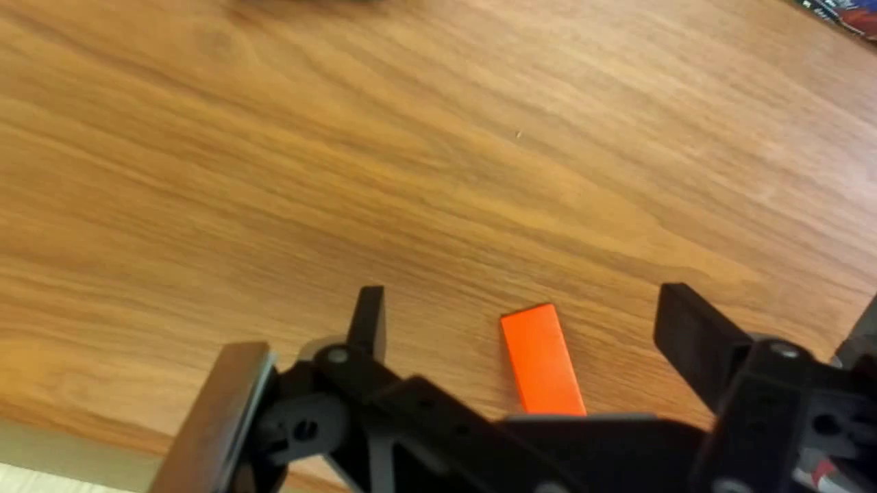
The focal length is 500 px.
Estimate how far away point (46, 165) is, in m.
0.231
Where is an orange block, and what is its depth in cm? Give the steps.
Location: (543, 363)
Opposite edges: (513, 374), (570, 357)
Size in the image = sqrt((570 - 513)**2 + (374 - 357)**2) = 59 px
Physical size ~ 3.3 cm
Depth = focal length * physical size / size in the image = 500 * 3.3 / 59 = 28.0 cm
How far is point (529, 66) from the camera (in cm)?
23.7
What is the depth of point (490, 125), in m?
0.244
